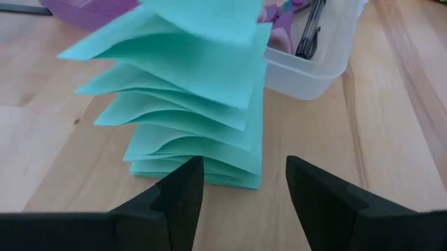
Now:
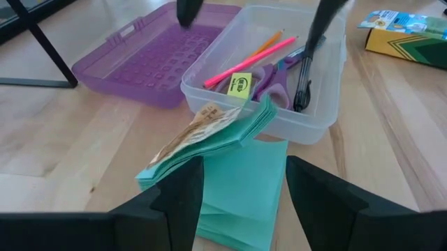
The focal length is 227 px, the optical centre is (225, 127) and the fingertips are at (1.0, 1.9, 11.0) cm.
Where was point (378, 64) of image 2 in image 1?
[398, 3]
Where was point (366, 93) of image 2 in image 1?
[383, 33]
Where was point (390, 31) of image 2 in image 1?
out of view
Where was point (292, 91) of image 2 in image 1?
[296, 38]
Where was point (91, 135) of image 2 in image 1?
[73, 67]
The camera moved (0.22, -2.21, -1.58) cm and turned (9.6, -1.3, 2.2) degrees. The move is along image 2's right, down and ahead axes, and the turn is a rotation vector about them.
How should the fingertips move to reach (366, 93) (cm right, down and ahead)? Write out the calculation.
Same point in image 1: (383, 33)
Lens distortion: small
With the camera's turn undone = (383, 33) rotated by (-9.6, 1.3, -2.2) degrees = (379, 68)
Parallax in y = 68 - 93 = -25 px
Pixels from centre = 68 - 127 = -59 px
Depth = (focal length · move down - pixels from centre · move ahead) / parallax = (227 · (-2.21) - (-59) · (-1.58)) / (-25) = (-501.67 - 93.22) / (-25) = -594.89 / (-25) = 23.8 cm
Right of the camera ≈ 15.0 cm
Down from the camera ≈ -3.6 cm
From the fingertips = (right, down, depth) - fingertips = (15.0, -3.6, 23.8) - (1.0, 1.9, 11.0) = (14.0, -5.5, 12.8) cm
Between the fingers? no
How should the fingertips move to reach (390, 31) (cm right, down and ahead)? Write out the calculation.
Same point in image 1: out of view, so can't triangulate
Estimated depth ≈ 25.9 cm
Right of the camera ≈ 19.2 cm
Down from the camera ≈ -11.2 cm
From the fingertips = (right, down, depth) - fingertips = (19.2, -11.2, 25.9) - (1.0, 1.9, 11.0) = (18.2, -13.1, 14.9) cm
Between the fingers? no
